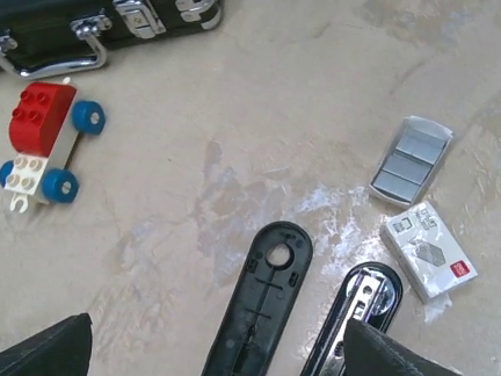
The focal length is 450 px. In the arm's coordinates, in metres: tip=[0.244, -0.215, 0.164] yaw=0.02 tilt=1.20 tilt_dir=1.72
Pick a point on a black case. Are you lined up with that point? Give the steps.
Black case: at (31, 26)
Going straight down, the gripper lands at: (299, 371)
Gap right in the image ≈ -0.203 m
Gap up in the image ≈ 0.284 m
Image right, in the arm's axes = (cos(yaw), sin(yaw)) = (cos(0.02), sin(0.02)) = (1.000, 0.020)
Image up, in the arm's axes = (-sin(yaw), cos(yaw)) = (-0.020, 1.000)
Move = gap right · image right + gap up · image up = -0.203 · (1.000, 0.020) + 0.284 · (-0.020, 1.000) = (-0.209, 0.280) m
New position = tip + move = (0.244, -0.215) + (-0.209, 0.280) = (0.035, 0.065) m
Distance to move = √((-0.209)² + 0.280²) = 0.349 m
Lined up (within 0.02 m)? 0.349 ≥ 0.02, so no
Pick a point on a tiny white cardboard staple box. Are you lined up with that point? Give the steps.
Tiny white cardboard staple box: at (434, 261)
Going straight down, the gripper lands at: (299, 371)
Gap right in the image ≈ 0.084 m
Gap up in the image ≈ 0.058 m
Image right, in the arm's axes = (cos(yaw), sin(yaw)) = (cos(0.02), sin(0.02)) = (1.000, 0.020)
Image up, in the arm's axes = (-sin(yaw), cos(yaw)) = (-0.020, 1.000)
Move = gap right · image right + gap up · image up = 0.084 · (1.000, 0.020) + 0.058 · (-0.020, 1.000) = (0.083, 0.060) m
New position = tip + move = (0.244, -0.215) + (0.083, 0.060) = (0.327, -0.155) m
Distance to move = √(0.083² + 0.060²) = 0.102 m
Lined up (within 0.02 m)? 0.102 ≥ 0.02, so no
